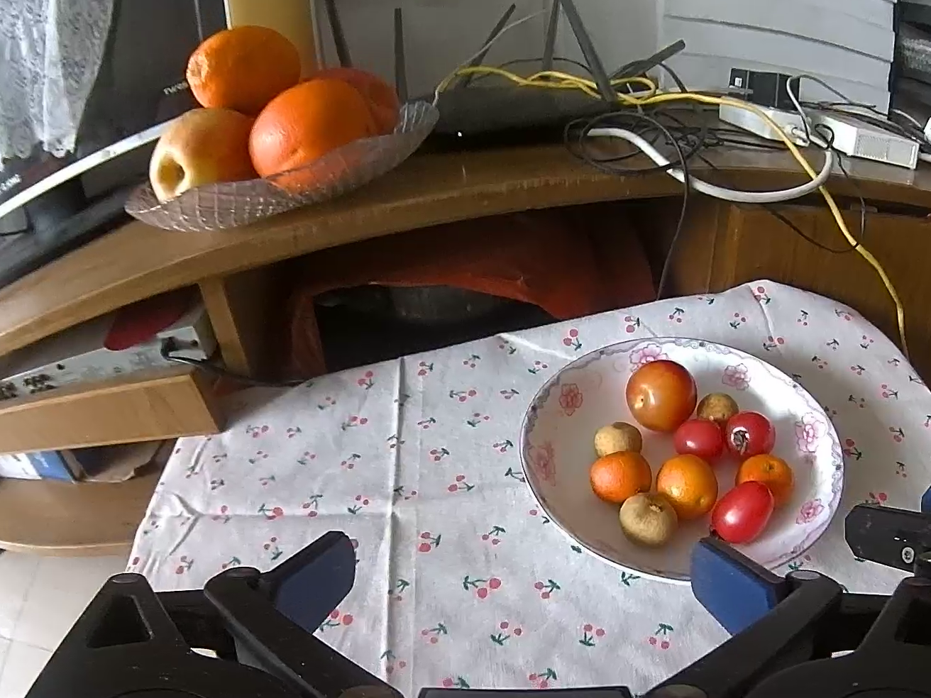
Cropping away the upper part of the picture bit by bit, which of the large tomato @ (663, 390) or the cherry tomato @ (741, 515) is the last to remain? The cherry tomato
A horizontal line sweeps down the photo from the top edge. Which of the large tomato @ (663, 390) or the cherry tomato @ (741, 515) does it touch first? The large tomato
